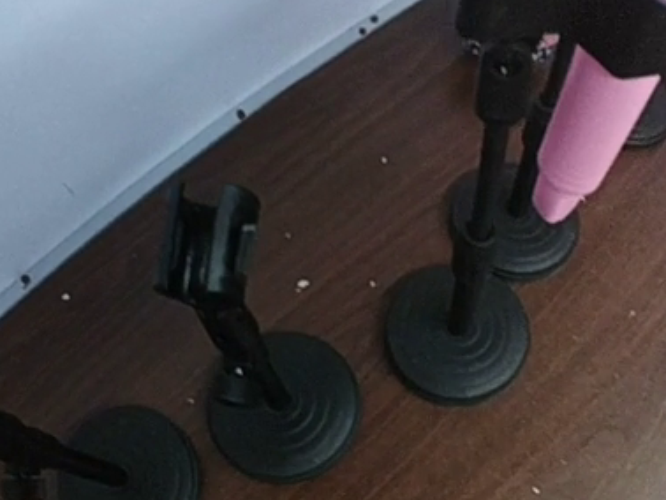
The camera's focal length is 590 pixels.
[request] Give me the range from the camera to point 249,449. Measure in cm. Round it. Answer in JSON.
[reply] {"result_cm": 40}
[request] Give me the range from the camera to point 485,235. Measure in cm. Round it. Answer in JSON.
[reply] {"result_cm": 30}
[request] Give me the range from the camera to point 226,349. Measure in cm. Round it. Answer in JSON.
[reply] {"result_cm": 28}
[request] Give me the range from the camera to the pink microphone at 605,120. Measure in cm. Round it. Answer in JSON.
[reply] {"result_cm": 21}
